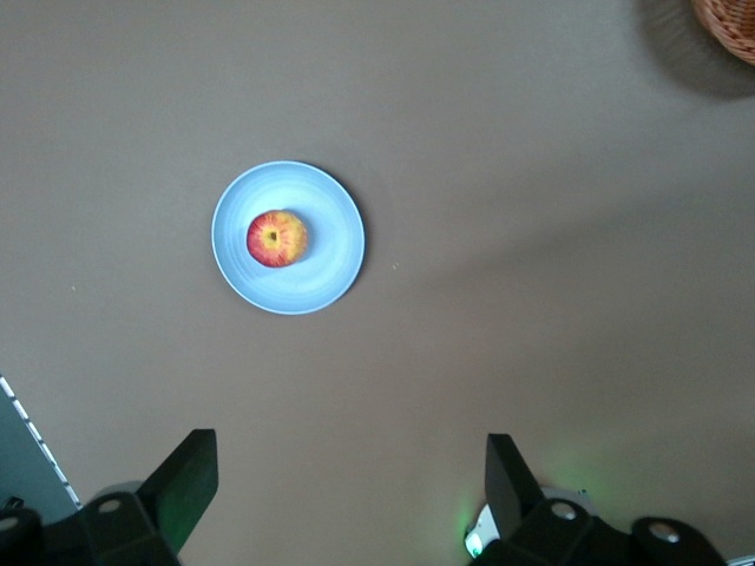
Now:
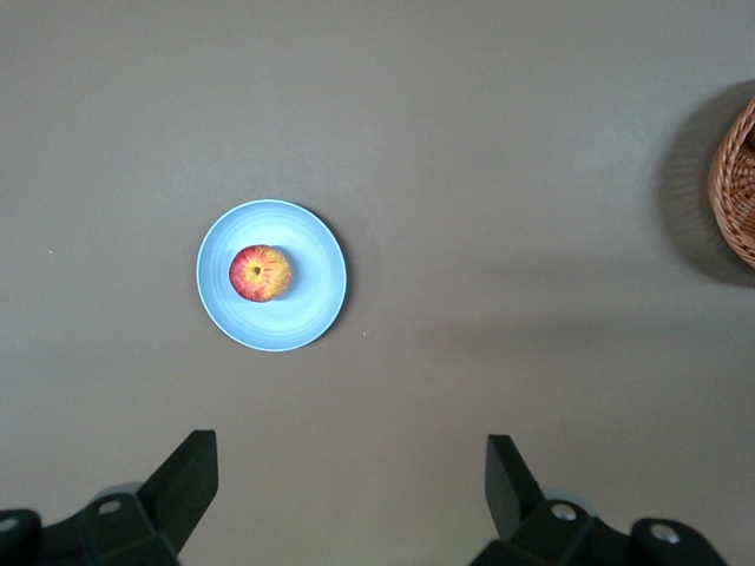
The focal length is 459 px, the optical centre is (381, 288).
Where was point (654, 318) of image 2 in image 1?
[672, 159]
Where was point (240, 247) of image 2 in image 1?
[249, 219]
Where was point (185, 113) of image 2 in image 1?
[152, 108]
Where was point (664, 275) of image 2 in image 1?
[671, 111]
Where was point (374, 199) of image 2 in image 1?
[362, 131]
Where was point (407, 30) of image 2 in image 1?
out of view
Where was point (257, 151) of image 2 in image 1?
[234, 122]
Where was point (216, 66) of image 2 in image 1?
[165, 50]
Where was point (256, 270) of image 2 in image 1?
[272, 236]
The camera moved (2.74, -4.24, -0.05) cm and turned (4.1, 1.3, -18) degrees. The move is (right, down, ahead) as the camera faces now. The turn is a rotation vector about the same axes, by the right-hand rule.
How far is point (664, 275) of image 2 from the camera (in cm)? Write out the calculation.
Same point in image 1: (671, 111)
Lens distortion: small
Corrected for the turn = (671, 111) rotated by (-4.1, -1.3, 18) degrees = (686, 242)
Disparity in y = 242 − 275 = -33 px
Pixels from centre = 242 − 288 = -46 px
Depth = (focal length × move down − pixels from centre × move ahead) ÷ disparity = (459 × (-4.24) − (-46) × (-0.05)) ÷ (-33) = (-1946.16 − 2.3) ÷ (-33) = -1948.46 ÷ (-33) = 59.0 cm
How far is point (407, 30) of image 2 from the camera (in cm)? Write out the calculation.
Same point in image 1: out of view, so can't triangulate
Depth ≈ 55.8 cm
